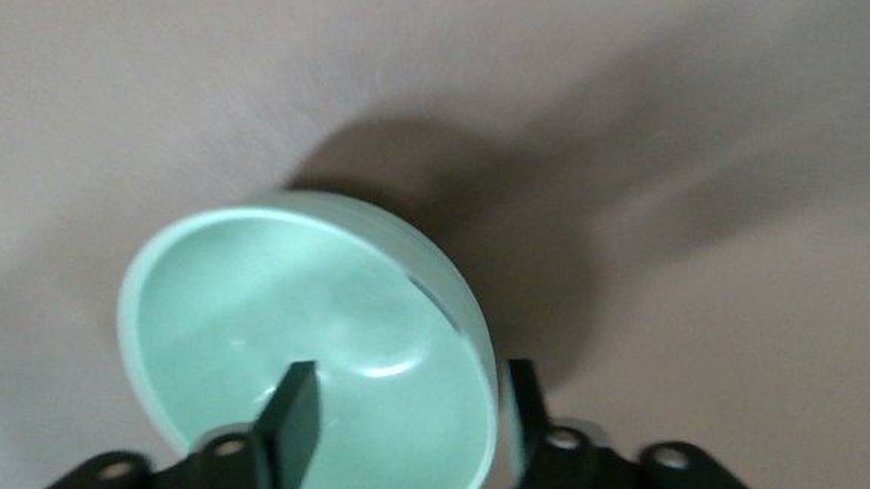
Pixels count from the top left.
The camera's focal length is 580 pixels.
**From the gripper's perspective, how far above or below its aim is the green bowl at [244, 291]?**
up by 1.0 cm

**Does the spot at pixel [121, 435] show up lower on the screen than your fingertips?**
yes

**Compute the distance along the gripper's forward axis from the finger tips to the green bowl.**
5.1 cm

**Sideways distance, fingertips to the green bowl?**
left by 6.4 cm

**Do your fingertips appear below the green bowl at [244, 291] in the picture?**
yes

